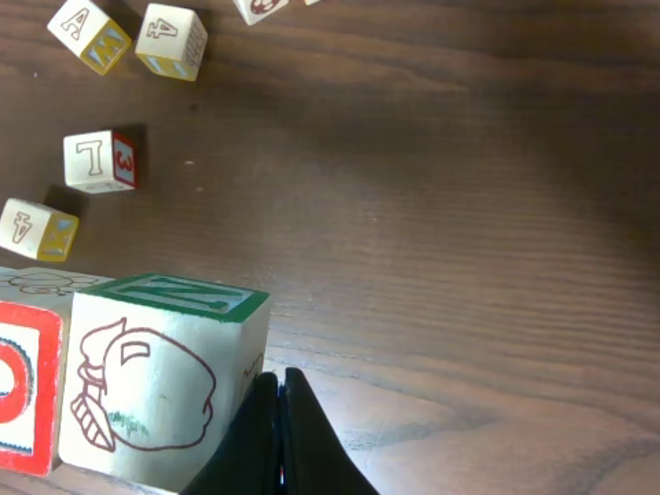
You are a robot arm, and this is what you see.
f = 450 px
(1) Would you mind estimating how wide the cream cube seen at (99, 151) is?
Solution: 0.038m
